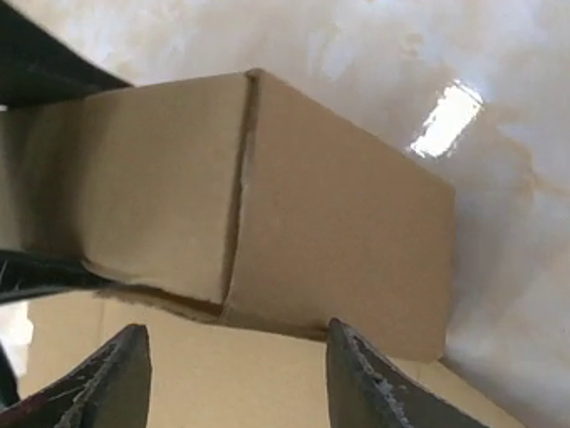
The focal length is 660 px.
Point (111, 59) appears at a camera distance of thirty-four centimetres.
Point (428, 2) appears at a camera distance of twenty-two centimetres.
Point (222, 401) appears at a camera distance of twenty-six centimetres.
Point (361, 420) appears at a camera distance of ten centimetres.
